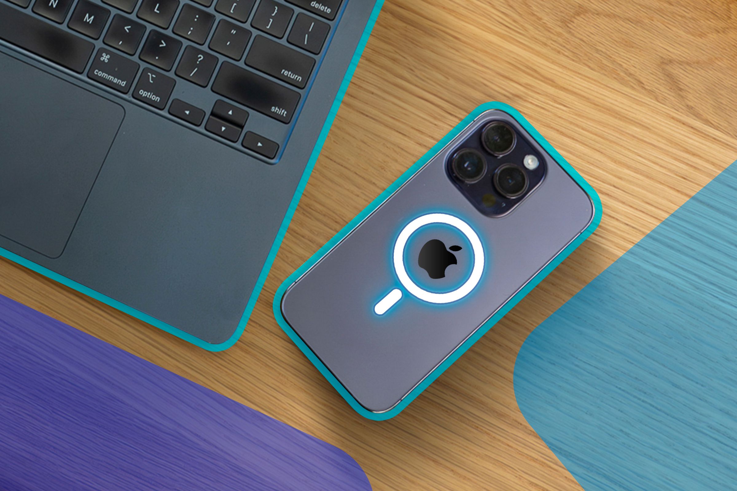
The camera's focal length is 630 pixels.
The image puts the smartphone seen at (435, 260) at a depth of 29.5 cm.
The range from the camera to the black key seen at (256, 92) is 28.4 cm.
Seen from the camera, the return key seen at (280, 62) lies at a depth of 28.4 cm.
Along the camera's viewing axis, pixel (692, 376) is 29.8 cm out.
